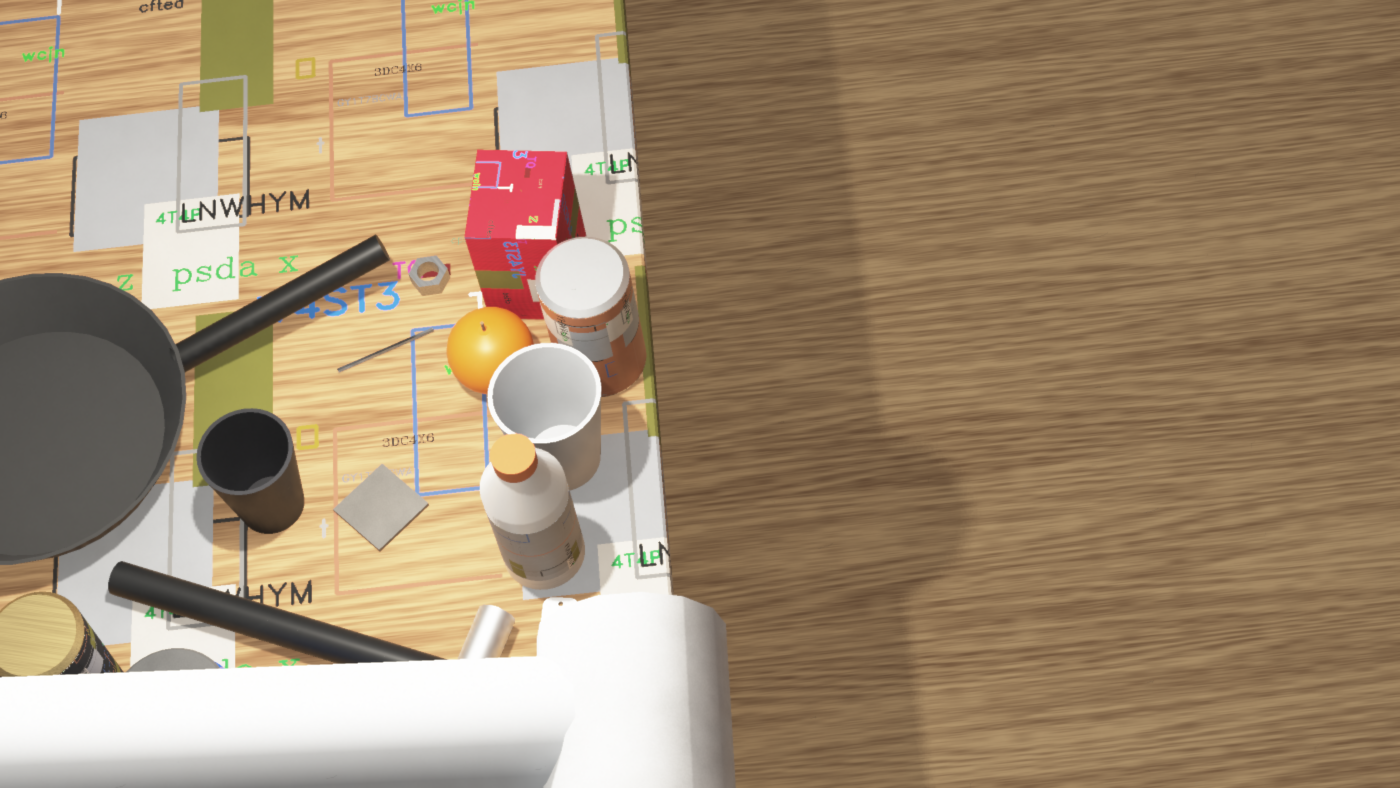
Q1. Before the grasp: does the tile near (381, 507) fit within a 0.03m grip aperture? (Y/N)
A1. N.

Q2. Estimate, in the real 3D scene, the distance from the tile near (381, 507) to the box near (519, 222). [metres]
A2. ~0.23m

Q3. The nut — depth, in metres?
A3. I'd estimate 1.93m.

